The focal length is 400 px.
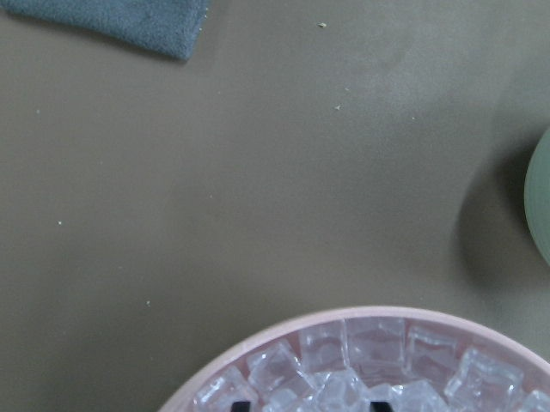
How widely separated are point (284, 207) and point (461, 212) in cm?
10.8

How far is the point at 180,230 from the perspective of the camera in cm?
23.5

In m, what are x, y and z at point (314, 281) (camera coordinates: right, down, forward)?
(0.023, 0.046, 0.235)

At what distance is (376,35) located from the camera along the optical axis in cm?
24.6

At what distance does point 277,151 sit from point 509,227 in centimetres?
14.8

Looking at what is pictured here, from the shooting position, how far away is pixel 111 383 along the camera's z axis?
0.749 ft

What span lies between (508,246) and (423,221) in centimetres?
5.4

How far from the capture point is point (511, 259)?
24.0 centimetres

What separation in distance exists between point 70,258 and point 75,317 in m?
0.034

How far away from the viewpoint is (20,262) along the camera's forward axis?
0.232 metres

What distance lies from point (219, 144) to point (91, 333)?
133mm

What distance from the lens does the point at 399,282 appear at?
0.236 m

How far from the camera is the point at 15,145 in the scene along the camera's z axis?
236 mm

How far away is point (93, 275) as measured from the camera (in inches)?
9.15

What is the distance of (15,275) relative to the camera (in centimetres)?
23.1

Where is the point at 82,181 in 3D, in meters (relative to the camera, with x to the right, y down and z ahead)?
(-0.115, -0.014, 0.236)

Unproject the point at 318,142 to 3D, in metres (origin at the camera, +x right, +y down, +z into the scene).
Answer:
(0.026, -0.038, 0.241)

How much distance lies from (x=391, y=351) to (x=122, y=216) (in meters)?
0.165
